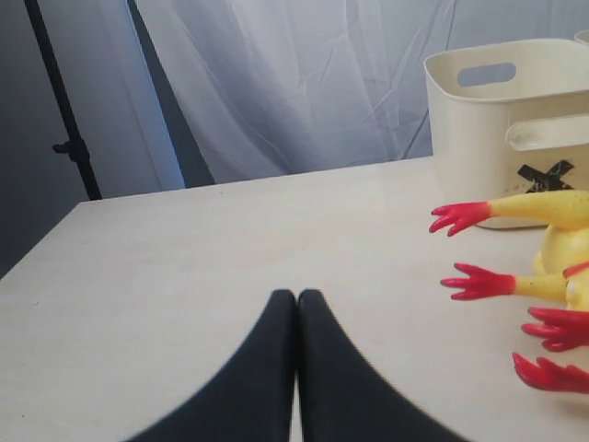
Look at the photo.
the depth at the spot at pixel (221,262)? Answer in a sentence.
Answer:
The spot at pixel (221,262) lies at roughly 513mm from the camera.
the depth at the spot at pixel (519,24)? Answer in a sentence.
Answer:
The spot at pixel (519,24) lies at roughly 719mm from the camera.
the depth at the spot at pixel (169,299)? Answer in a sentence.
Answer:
The spot at pixel (169,299) lies at roughly 468mm from the camera.
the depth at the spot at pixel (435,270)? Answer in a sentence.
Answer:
The spot at pixel (435,270) lies at roughly 441mm from the camera.
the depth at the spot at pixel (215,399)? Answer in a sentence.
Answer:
The spot at pixel (215,399) lies at roughly 69mm from the camera.
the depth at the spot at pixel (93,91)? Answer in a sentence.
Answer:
The spot at pixel (93,91) lies at roughly 967mm from the camera.
